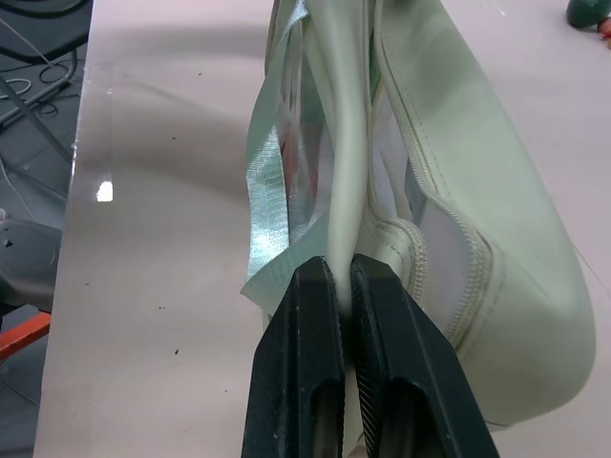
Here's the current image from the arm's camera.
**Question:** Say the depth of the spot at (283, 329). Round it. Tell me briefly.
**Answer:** That's 3 in.

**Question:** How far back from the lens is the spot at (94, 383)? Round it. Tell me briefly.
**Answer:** Roughly 8 in.

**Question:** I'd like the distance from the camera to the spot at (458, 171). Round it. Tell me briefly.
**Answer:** 5 in.

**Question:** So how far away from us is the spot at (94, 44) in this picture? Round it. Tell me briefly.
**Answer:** About 15 in from the camera.

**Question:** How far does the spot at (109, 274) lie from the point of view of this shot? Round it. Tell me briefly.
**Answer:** Somewhere near 10 in.

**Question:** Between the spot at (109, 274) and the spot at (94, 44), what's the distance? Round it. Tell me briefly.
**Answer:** Roughly 11 in.

